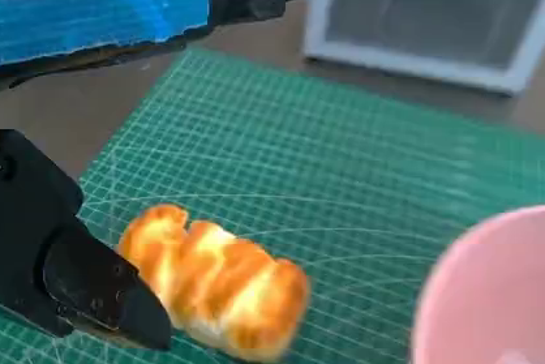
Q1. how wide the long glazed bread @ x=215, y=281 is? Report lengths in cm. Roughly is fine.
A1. 6 cm

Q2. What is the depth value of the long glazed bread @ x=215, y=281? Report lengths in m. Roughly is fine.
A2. 0.27 m

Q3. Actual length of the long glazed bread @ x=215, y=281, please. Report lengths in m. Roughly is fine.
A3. 0.11 m

